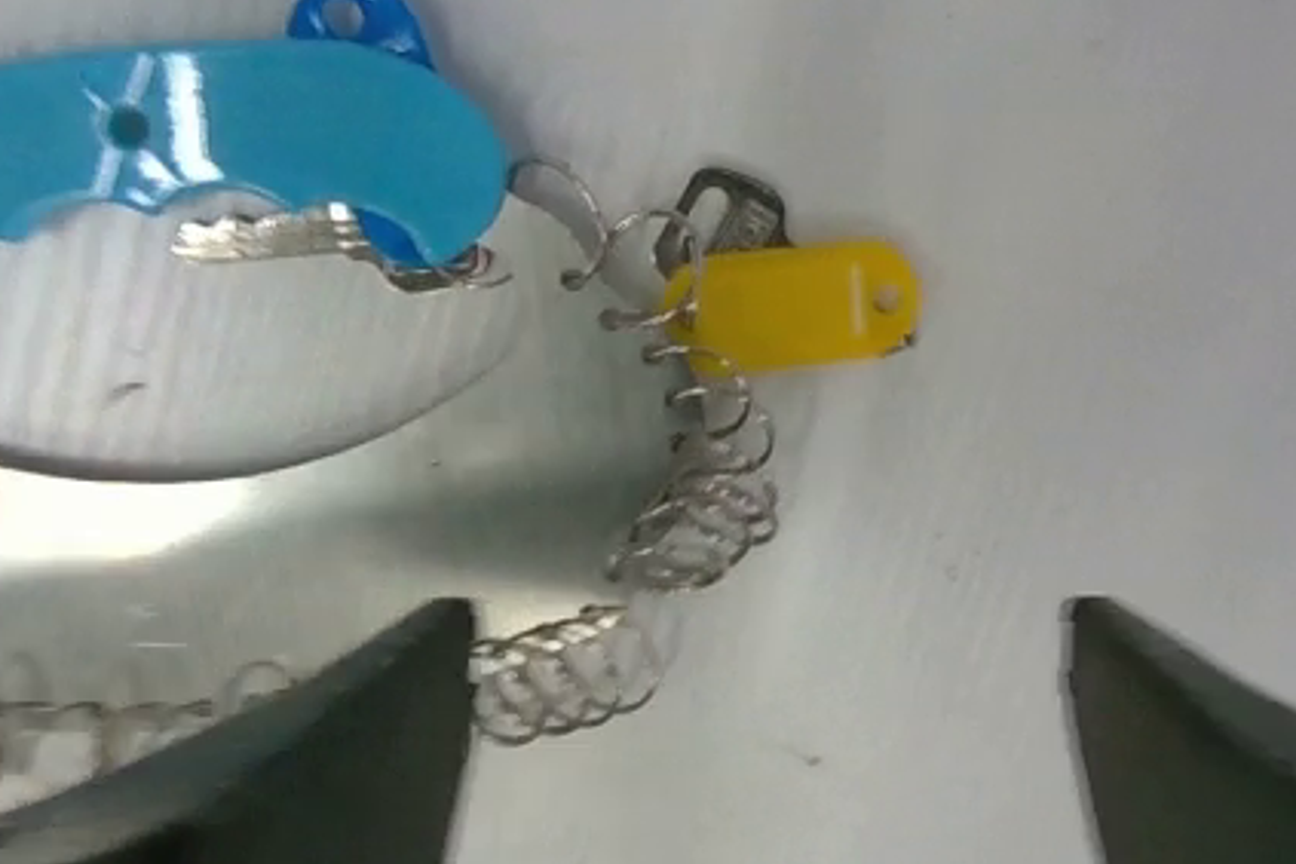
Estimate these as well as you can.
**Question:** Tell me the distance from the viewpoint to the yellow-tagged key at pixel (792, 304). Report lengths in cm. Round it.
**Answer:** 22 centimetres.

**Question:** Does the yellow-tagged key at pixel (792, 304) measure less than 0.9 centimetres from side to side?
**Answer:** No.

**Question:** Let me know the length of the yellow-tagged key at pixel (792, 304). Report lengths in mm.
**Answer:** 42 millimetres.

